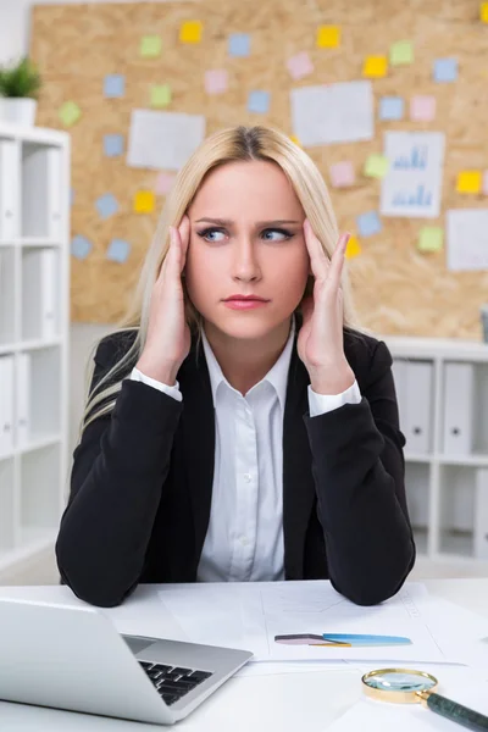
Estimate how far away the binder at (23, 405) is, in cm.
361.7
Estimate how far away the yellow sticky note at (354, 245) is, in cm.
385.2
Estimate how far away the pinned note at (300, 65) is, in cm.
386.1
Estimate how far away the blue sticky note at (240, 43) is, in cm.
391.6
